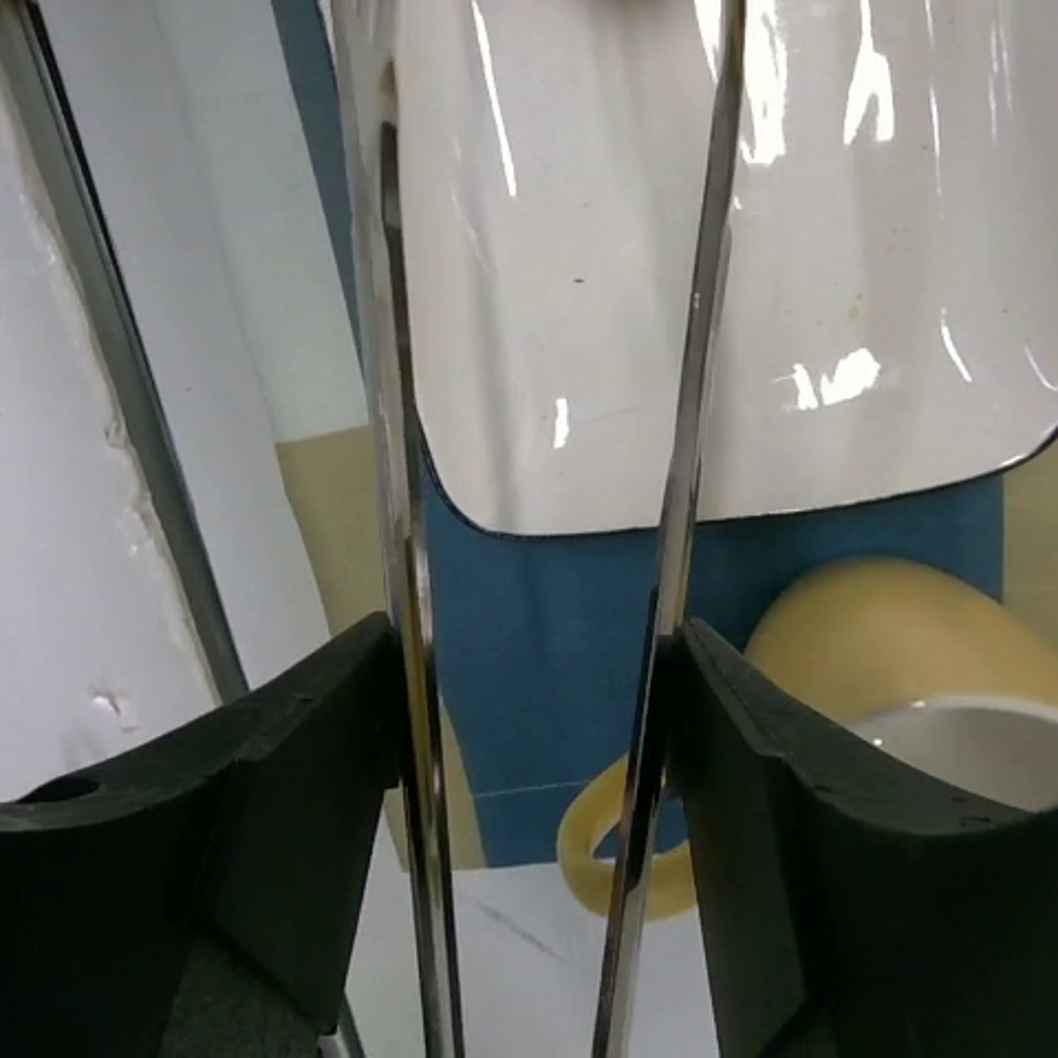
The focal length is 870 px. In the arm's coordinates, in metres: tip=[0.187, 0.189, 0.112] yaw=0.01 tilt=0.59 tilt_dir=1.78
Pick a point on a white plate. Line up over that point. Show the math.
White plate: pixel (904, 329)
Spot straight below the gripper: (585, 517)
Offset right in the picture ≈ 0.074 m
Offset up in the picture ≈ 0.046 m
Picture right, in the arm's axes = (cos(yaw), sin(yaw)) = (cos(0.01), sin(0.01)) = (1.000, 0.010)
Picture up, in the arm's axes = (-sin(yaw), cos(yaw)) = (-0.010, 1.000)
Move = offset right × picture right + offset up × picture up = 0.074 × (1.000, 0.010) + 0.046 × (-0.010, 1.000) = (0.074, 0.047) m
Target = tip + move = (0.187, 0.189) + (0.074, 0.047) = (0.261, 0.236) m
Length of the move = √(0.074² + 0.047²) = 0.088 m
Lined up to begin with (within 0.02 m)? 0.088 ≥ 0.02, so no
